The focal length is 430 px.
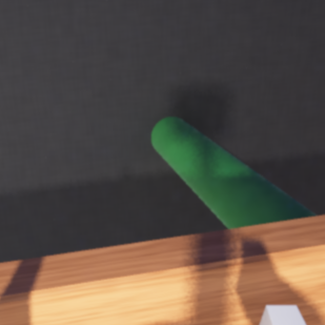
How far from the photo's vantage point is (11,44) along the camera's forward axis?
2.691 feet

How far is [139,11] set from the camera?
0.875 metres

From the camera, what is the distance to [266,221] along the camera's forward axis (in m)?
0.535

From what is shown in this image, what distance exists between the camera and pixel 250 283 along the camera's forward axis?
199mm

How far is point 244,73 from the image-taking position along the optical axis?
98.5 cm

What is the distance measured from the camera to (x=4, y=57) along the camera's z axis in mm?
824

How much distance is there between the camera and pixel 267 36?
3.192 feet
